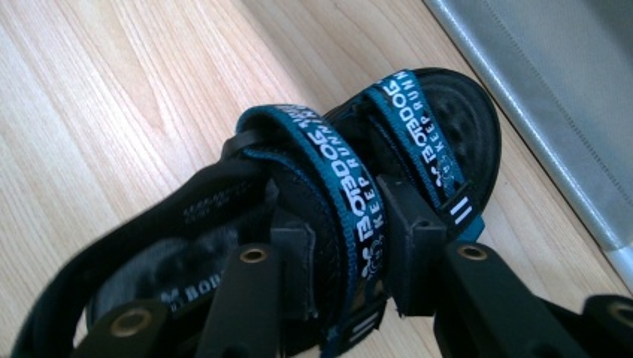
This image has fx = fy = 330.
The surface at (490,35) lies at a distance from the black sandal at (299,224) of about 16.6 centimeters.
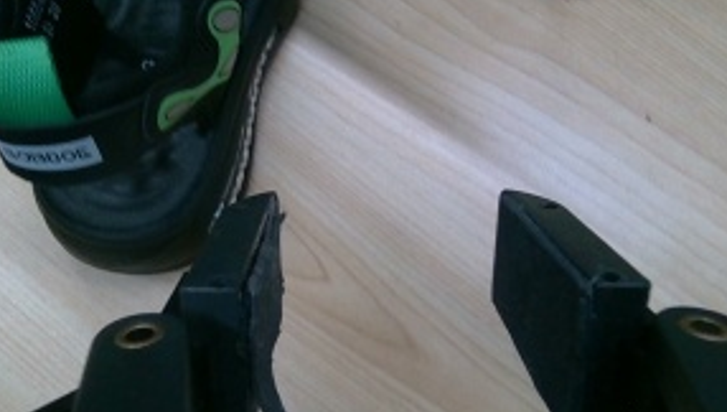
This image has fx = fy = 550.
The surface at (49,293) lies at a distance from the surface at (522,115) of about 19.4 centimeters.
